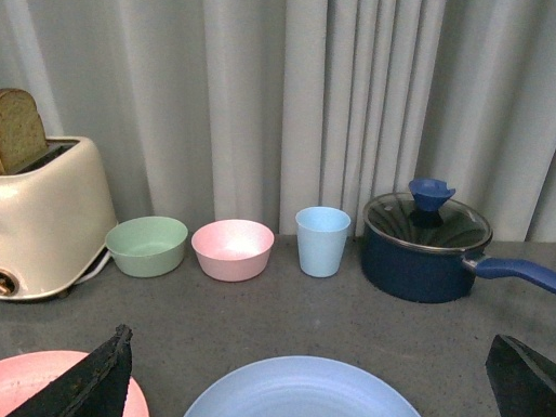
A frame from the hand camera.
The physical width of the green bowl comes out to 10.8 centimeters.
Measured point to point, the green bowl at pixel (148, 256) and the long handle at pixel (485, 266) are 42.6 centimeters apart.
